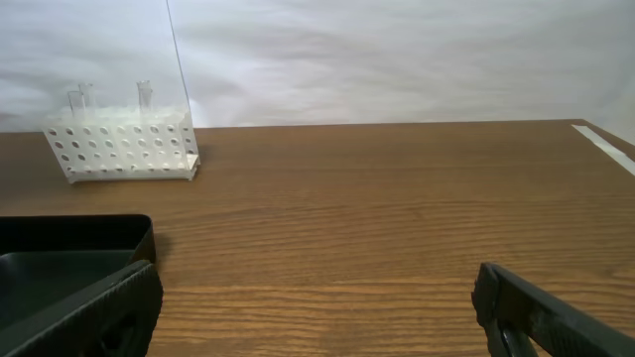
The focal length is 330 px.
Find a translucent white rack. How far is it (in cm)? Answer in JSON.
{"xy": [115, 143], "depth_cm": 44.2}
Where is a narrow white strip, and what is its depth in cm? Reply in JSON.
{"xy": [609, 149], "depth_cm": 53.8}
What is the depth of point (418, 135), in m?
0.588
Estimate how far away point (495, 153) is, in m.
0.530
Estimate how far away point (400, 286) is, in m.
0.306
